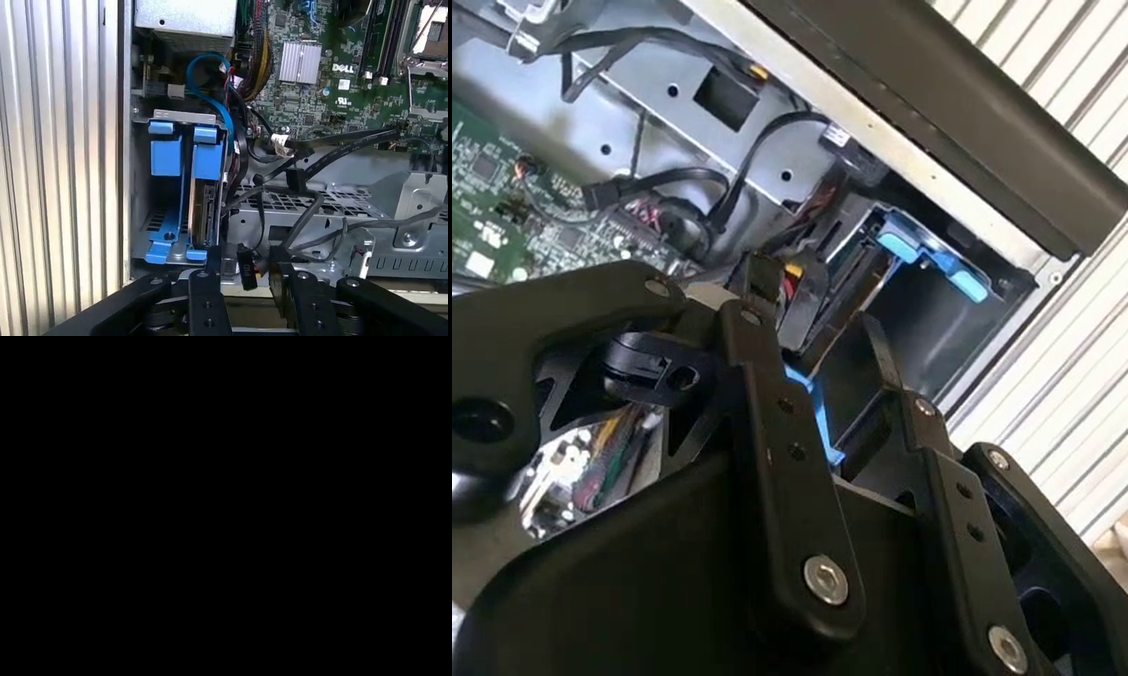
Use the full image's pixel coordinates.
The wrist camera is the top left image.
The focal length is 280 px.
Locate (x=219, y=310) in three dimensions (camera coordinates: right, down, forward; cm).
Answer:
(-0.2, 4.4, 8.6)

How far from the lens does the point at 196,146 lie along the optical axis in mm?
199

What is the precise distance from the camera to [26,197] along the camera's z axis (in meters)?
0.368

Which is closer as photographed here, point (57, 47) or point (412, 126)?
point (57, 47)

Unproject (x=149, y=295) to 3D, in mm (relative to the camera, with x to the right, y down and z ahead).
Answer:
(-27, 44, 98)

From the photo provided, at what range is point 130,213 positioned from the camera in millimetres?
205

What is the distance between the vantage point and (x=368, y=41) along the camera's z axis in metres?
0.309

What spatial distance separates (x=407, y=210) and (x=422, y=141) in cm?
12.0

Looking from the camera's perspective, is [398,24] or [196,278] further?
[398,24]

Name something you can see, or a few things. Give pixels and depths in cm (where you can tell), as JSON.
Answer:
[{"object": "drive cage", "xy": [183, 116], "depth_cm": 19.6}, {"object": "disk", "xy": [200, 211], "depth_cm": 22.0}, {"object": "case wall", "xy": [126, 140], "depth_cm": 18.5}, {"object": "blue cable", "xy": [207, 55]}]

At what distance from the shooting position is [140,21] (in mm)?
170

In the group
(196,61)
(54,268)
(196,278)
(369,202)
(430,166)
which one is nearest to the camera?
(196,278)

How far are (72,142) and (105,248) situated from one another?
15.4 cm

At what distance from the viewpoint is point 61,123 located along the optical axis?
0.344 meters

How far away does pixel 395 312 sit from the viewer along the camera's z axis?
3.46 inches

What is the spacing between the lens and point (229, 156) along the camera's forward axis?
10.05 inches

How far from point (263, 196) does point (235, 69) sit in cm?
14.4

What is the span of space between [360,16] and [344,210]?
193 mm
